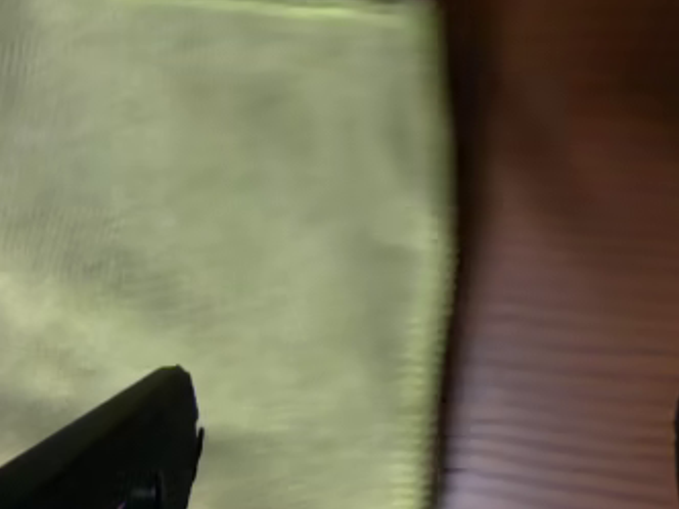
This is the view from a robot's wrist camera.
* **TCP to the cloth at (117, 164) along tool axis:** 99 millimeters
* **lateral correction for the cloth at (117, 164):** left
